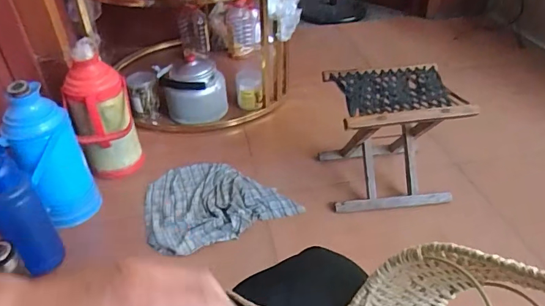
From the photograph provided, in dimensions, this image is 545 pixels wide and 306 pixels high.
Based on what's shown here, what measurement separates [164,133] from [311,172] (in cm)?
50.4

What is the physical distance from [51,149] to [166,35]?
3.249 ft

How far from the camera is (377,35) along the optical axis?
6.093 ft

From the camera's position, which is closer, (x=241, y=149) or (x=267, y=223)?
(x=267, y=223)

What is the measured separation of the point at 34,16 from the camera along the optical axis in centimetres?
112.0

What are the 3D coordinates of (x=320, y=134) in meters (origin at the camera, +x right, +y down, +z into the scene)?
(0.155, -0.058, 1.359)

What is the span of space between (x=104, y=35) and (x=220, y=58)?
497 mm

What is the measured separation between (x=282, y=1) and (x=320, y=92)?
42.0 centimetres

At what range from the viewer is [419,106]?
1.01 meters

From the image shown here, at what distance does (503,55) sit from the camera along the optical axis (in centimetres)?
164.1

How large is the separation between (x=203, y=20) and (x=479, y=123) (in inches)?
43.84

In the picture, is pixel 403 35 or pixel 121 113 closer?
pixel 121 113

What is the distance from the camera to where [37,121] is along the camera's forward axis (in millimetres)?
946

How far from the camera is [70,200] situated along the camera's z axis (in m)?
1.07

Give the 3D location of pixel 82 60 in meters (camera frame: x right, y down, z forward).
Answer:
(-0.478, -0.233, 1.072)

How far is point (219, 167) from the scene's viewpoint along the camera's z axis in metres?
1.27

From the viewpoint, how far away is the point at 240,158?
135.1 cm

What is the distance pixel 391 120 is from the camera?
3.180 ft

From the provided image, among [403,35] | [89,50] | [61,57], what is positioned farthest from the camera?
[403,35]

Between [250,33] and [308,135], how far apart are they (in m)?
0.69

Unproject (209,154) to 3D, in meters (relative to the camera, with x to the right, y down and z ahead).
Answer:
(-0.201, 0.005, 1.364)

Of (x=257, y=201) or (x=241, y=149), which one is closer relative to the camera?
(x=257, y=201)

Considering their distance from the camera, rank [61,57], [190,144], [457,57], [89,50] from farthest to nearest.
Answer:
[457,57] → [190,144] → [61,57] → [89,50]
